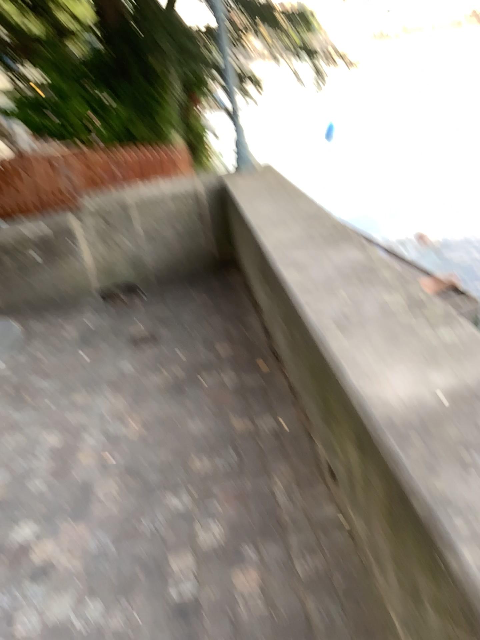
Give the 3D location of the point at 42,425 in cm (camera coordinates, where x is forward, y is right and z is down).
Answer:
(282, -105, 56)

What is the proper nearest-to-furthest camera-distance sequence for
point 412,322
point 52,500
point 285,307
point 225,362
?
point 412,322, point 285,307, point 52,500, point 225,362

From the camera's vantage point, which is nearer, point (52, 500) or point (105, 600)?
point (105, 600)

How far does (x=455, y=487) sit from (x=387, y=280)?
989mm

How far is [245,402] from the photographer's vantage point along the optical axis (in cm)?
267

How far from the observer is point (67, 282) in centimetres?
443

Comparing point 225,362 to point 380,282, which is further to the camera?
point 225,362

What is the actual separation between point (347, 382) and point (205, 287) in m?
2.91

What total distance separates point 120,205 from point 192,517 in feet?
9.52

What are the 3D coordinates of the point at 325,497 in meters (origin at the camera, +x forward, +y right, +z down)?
(2.02, 0.32, 0.67)

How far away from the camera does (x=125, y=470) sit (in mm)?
2361

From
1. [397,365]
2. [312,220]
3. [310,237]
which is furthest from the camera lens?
[312,220]

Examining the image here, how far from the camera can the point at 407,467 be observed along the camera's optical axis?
3.63ft

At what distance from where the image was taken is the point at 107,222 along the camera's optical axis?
14.1 feet

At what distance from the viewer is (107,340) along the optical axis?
3686 mm

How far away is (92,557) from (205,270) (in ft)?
9.60

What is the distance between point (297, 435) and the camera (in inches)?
92.8

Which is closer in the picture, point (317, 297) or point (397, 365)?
point (397, 365)

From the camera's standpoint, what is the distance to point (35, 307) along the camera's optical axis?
14.5 feet

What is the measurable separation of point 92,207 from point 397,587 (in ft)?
12.2

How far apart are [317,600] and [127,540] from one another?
29.4 inches

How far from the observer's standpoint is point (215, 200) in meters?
4.32

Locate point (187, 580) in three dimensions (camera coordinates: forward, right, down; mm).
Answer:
(1784, -178, 872)
